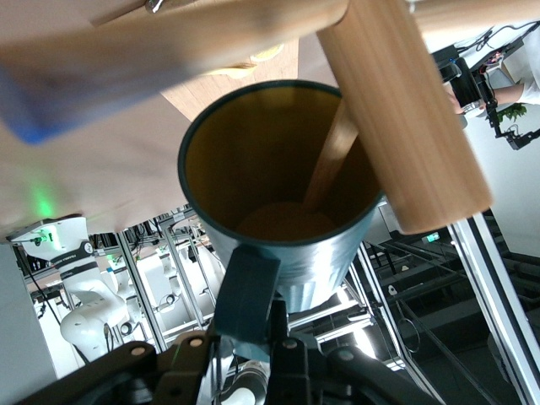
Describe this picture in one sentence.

A teal mug is held by a black gripper beside a wooden rack with round pegs, with a white robot arm and metal framing in the background.

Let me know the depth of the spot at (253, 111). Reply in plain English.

Estimated at 15.0 centimeters.

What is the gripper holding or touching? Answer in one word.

Mug

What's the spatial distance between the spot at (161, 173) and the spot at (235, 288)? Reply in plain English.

My estimate is 97.2 centimeters.

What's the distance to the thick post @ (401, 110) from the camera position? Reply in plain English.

Maybe 8.2 centimeters.

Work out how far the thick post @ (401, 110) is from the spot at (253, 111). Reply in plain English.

approx 8.2 centimeters

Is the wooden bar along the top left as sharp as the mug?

No, the bar at the top left looks blurrier than the mug.

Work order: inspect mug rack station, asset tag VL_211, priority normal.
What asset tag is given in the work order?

VL_211

